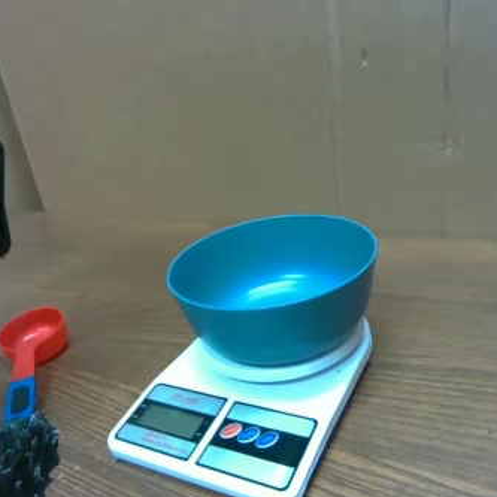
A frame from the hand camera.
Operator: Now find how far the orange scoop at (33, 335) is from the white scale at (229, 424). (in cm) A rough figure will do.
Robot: Roughly 28 cm.
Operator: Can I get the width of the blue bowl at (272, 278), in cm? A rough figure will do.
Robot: Around 15 cm across.
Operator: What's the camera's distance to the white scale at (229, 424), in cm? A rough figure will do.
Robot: 34 cm.
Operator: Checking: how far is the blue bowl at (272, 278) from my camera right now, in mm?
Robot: The depth is 467 mm.
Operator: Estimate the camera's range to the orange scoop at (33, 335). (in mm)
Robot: Around 499 mm.
